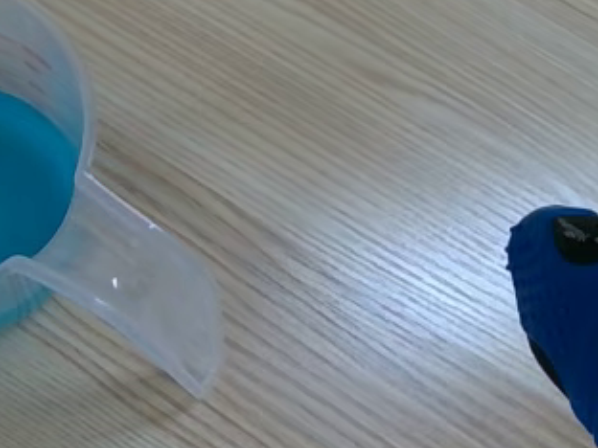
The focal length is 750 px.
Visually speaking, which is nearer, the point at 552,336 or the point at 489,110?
the point at 552,336

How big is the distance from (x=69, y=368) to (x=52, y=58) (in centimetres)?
10.5

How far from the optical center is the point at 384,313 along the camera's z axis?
10.84 inches

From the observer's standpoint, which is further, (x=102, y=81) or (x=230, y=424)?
(x=102, y=81)

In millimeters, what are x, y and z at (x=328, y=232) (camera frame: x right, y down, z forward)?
(11, 3, 282)

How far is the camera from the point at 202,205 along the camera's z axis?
27.6cm

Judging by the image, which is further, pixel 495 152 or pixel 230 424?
pixel 495 152

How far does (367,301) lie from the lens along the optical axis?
0.276 m

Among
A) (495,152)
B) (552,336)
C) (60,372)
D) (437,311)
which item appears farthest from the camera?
(495,152)

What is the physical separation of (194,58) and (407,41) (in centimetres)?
8.9

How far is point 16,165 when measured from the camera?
245mm

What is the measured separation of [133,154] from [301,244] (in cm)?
7.1

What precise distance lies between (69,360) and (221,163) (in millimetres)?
90

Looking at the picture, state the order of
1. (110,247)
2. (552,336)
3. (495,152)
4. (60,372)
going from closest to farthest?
(552,336) < (110,247) < (60,372) < (495,152)

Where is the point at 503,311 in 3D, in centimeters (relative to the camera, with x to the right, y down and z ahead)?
(7.6, 3.3, 28.4)

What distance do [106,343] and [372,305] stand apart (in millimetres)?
95

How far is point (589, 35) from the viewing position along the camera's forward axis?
332 millimetres

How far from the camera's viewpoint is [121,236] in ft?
0.625

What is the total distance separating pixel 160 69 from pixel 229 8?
4.1cm

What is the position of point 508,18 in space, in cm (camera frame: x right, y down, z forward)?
(9.1, -9.0, 32.8)

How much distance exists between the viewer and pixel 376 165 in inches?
11.56

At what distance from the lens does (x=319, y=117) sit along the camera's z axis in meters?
0.296

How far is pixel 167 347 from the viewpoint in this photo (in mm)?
224
